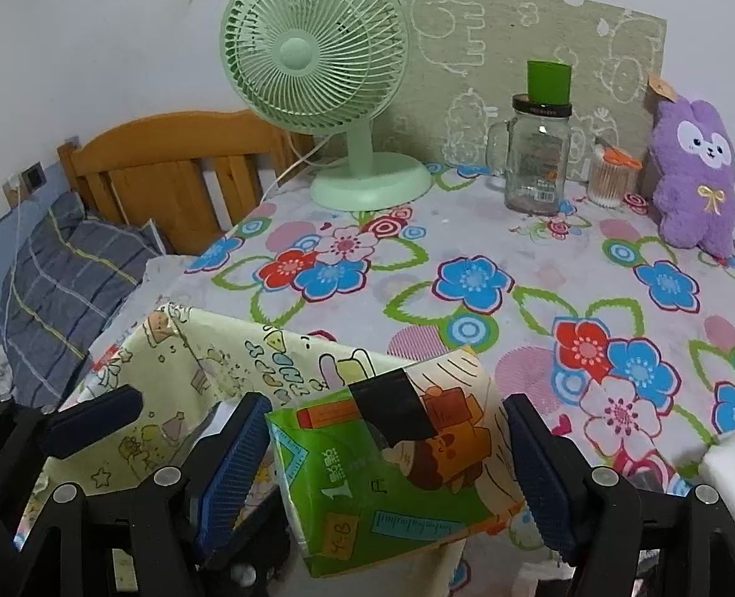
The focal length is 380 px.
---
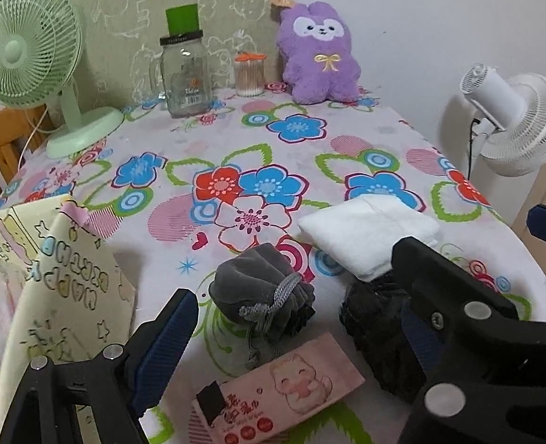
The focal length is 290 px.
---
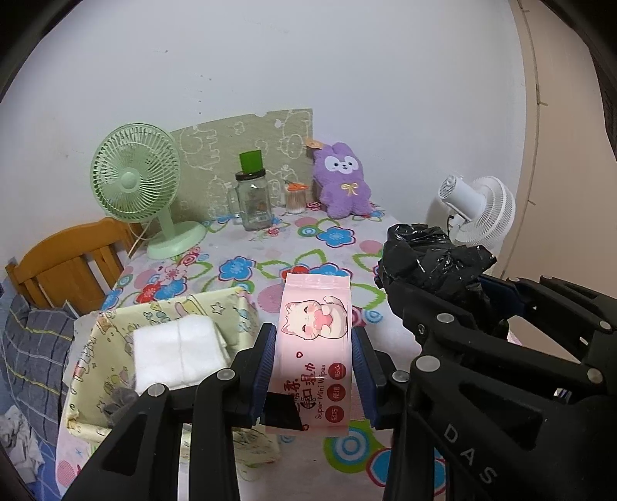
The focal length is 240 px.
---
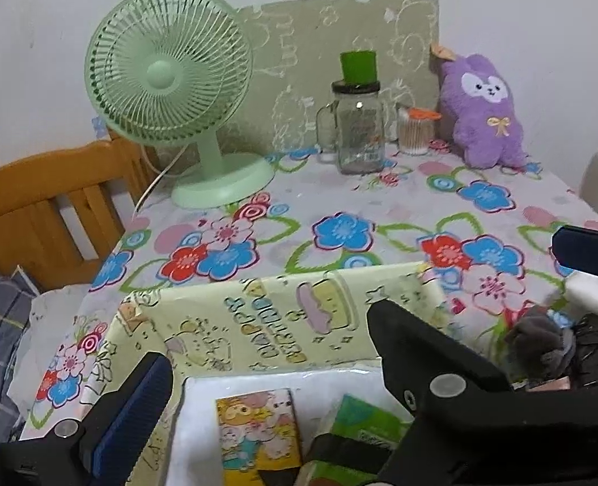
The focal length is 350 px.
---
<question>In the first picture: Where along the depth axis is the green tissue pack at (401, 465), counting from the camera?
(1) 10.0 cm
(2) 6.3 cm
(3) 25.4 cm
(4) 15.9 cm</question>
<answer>1</answer>
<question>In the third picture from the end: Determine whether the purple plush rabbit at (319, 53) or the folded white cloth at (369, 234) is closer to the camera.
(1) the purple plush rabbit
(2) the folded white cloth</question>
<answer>2</answer>
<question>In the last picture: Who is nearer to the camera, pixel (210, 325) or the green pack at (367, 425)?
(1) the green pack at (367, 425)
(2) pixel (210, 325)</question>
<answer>1</answer>
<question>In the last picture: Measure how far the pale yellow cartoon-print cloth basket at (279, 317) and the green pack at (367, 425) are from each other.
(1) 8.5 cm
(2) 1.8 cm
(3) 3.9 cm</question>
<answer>1</answer>
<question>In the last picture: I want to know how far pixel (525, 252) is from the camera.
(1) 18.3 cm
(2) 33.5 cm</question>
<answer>2</answer>
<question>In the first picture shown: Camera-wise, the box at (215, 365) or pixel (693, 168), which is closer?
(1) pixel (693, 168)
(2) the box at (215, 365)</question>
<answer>2</answer>
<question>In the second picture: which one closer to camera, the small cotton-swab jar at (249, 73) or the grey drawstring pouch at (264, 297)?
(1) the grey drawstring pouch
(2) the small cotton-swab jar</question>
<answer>1</answer>
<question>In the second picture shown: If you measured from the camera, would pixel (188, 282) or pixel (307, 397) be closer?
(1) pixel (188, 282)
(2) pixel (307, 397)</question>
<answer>2</answer>
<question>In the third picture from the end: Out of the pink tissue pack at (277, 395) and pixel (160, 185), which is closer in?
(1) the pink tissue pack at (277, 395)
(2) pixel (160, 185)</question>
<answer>1</answer>
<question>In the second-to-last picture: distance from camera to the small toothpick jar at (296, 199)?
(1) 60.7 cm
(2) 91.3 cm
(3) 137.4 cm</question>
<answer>1</answer>
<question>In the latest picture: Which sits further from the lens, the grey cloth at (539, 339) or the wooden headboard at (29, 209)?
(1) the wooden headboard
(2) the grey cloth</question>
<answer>1</answer>
